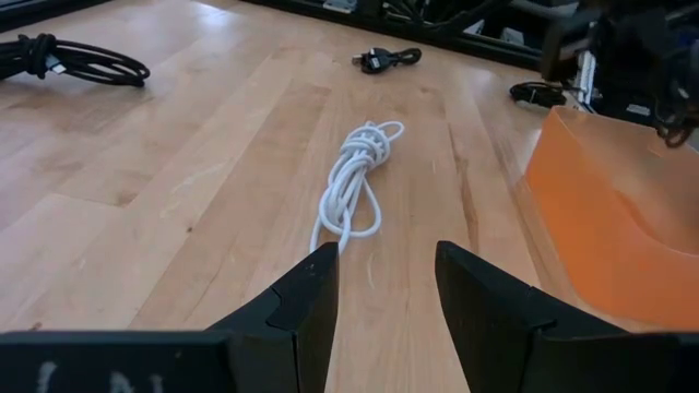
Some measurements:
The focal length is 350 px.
left or right: gripper position relative to the orange tray seen at (641,178) in the image?
Answer: Left
Determine whether the knot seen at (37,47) lies to the right or left of the gripper in image coordinates.
Answer: Left
fingertips short of the knot after moving the gripper 34 centimeters forward?
Answer: No
